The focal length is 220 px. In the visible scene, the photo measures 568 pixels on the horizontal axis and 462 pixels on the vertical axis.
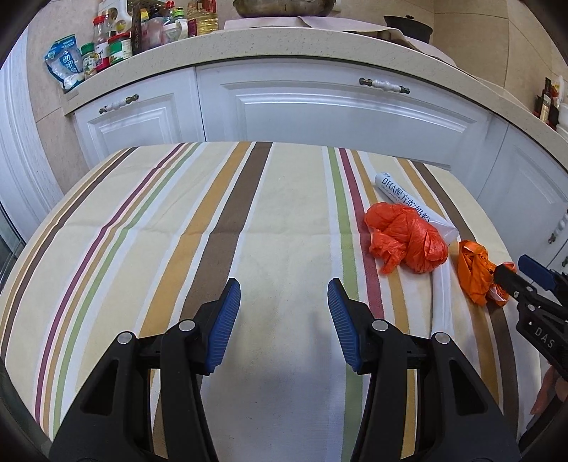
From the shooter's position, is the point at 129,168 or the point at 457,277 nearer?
the point at 457,277

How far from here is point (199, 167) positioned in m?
0.306

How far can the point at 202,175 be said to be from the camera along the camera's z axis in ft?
0.949

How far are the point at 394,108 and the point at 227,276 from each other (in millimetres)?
486

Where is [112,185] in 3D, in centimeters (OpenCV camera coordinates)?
(-29.7, -7.7, 28.5)

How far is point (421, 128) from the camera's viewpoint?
16.74 inches

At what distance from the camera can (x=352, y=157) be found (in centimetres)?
33.1

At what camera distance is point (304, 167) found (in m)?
0.304

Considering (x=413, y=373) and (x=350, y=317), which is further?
(x=413, y=373)

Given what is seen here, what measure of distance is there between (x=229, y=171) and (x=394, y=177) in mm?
243

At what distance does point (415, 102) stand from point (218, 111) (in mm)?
449

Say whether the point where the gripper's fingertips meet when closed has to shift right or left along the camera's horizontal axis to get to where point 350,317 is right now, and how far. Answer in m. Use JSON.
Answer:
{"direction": "right", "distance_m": 0.028}

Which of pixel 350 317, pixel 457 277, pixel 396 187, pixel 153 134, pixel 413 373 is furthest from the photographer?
pixel 153 134

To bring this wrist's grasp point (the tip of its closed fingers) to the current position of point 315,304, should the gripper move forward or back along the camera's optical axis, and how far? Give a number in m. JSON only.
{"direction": "forward", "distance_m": 0.030}

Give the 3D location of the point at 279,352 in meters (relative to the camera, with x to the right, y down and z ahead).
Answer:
(-0.004, 0.083, 0.133)

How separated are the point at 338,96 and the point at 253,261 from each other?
0.391 metres

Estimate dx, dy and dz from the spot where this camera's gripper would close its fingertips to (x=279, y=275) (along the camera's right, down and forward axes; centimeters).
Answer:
(-0.5, 0.3, 4.8)

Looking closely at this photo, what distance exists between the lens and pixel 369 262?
7.34 inches

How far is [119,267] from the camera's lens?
0.176m

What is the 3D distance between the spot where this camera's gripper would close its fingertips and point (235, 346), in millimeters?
58

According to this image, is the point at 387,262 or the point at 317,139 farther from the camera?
the point at 317,139

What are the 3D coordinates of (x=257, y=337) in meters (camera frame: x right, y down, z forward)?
(-0.019, 0.076, 0.141)

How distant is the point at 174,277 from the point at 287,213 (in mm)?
131

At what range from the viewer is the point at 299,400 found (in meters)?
0.109

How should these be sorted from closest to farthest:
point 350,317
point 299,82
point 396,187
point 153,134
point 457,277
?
1. point 350,317
2. point 457,277
3. point 396,187
4. point 299,82
5. point 153,134

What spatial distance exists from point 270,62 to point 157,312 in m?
0.436

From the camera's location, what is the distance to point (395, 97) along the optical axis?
0.378 meters
